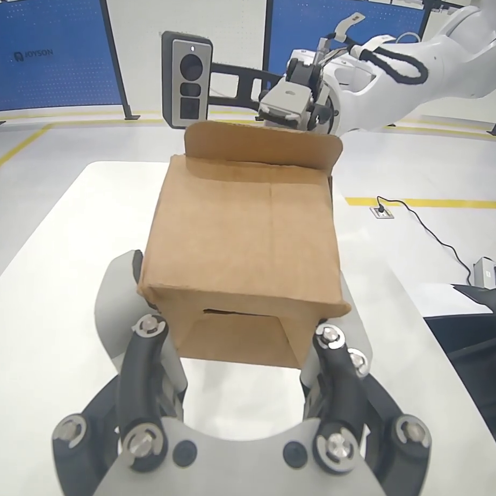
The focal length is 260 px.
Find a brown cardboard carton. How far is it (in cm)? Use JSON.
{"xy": [245, 238], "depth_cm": 10.4}
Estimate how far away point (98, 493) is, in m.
0.050
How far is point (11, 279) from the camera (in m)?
0.348
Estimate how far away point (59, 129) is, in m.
2.503
